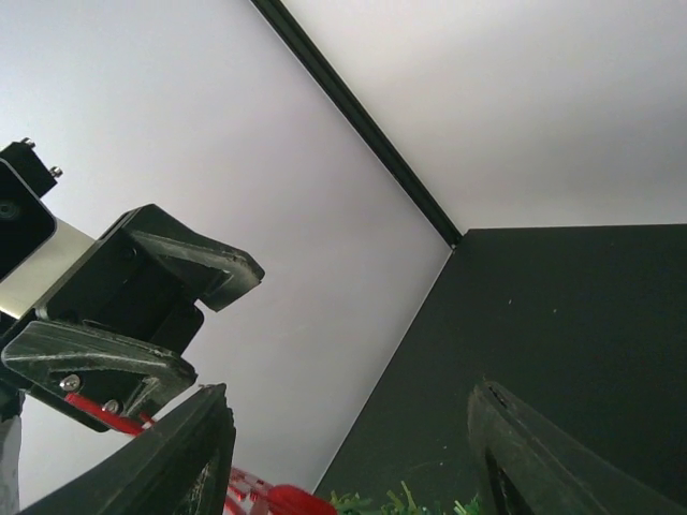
Prompt: depth of the surface at (x=258, y=175)
Answer in mm. Leave out the unit.
Response: 749

Prompt: Does the camera see the surface at (x=148, y=410) at a greater distance than the surface at (x=361, y=109)? Write 1 for yes and 0 for no.
Response: 0

Prompt: How far off is the surface at (x=360, y=207) from the surface at (x=148, y=410)? Answer in mm. Leave out the unit.
Response: 728

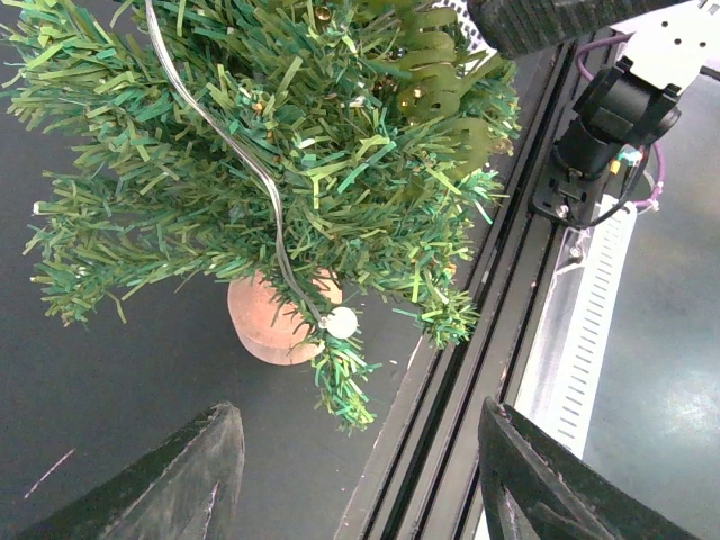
Prompt: depth of the surface at (x=585, y=73)
Answer in mm. Leave out the unit.
Response: 567

Prompt: Does the camera see the surface at (x=503, y=448) at a greater distance than the surface at (x=234, y=234)? Write 1 for yes and 0 for no.
Response: 0

Prompt: How far off is the surface at (x=681, y=340) from the surface at (x=494, y=395)? Answer in mm. Leave out the unit.
Response: 222

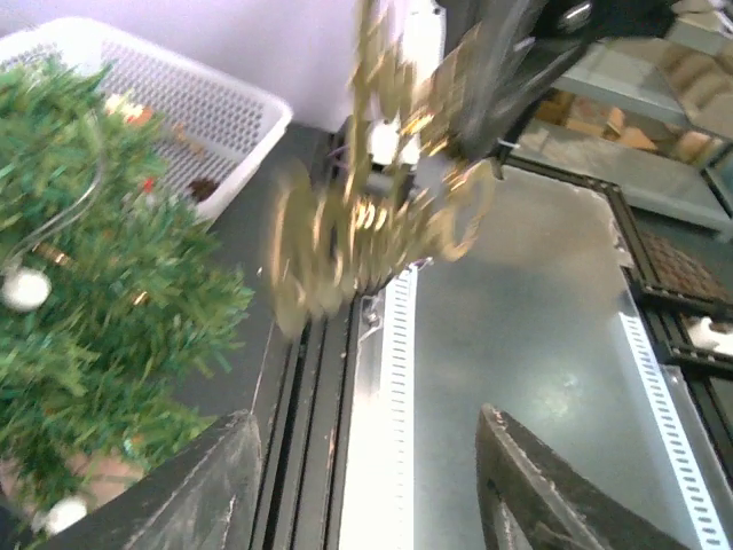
Prompt: depth of the surface at (x=442, y=289)
Answer in mm. Leave out the unit.
Response: 623

Prompt: Does the camera see the surface at (x=708, y=246) at a greater distance than the surface at (x=617, y=466)? Write 1 for yes and 0 for no.
Response: 1

Prompt: How far off is the surface at (x=605, y=391) from the surface at (x=708, y=246)? Answer in mm. Leave out the unit.
Response: 2275

